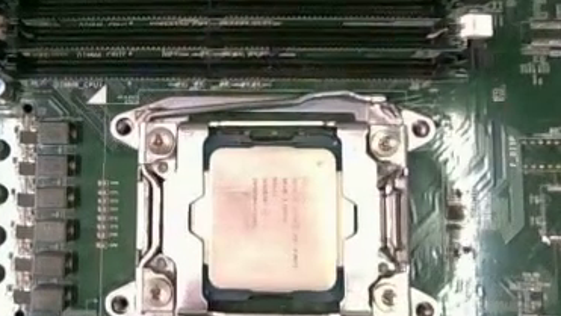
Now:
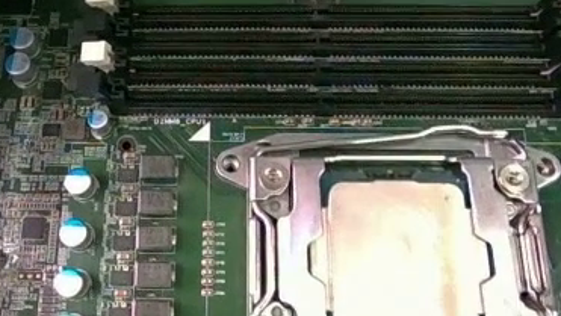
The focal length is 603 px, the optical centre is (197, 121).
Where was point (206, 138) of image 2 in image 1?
[102, 101]
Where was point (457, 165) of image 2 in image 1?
[334, 129]
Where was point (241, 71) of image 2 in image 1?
[135, 35]
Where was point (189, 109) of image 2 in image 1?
[87, 72]
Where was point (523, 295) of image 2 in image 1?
[382, 250]
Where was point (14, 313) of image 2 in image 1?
out of view
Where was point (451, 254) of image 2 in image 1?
[318, 215]
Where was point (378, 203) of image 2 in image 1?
[256, 167]
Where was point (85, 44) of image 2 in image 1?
out of view
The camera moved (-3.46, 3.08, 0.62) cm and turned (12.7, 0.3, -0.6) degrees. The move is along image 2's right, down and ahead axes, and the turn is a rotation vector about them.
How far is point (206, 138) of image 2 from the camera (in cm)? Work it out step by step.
Match in image 1: (102, 101)
Lens distortion: small
With the camera's turn undone = (102, 101) rotated by (-12.7, -0.3, 0.6) degrees = (97, 235)
Disparity in x = 97 − 206 = -109 px
Pixels from centre = 97 − 197 = -100 px
Depth = (focal length × move right − pixels from centre × move ahead) / disparity = (603 × (-3.46) − (-100) × 0.62) / (-109) = (-2086.38 − (-62)) / (-109) = -2024.38 / (-109) = 18.6 cm
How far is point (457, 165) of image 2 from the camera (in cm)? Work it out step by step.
Match in image 1: (334, 129)
Lens distortion: small
With the camera's turn undone = (334, 129) rotated by (-12.7, -0.3, 0.6) degrees = (334, 267)
Disparity in x = 334 − 457 = -123 px
Pixels from centre = 334 − 197 = 137 px
Depth = (focal length × move right − pixels from centre × move ahead) / disparity = (603 × (-3.46) − 137 × 0.62) / (-123) = (-2086.38 − 84.94) / (-123) = -2171.32 / (-123) = 17.7 cm
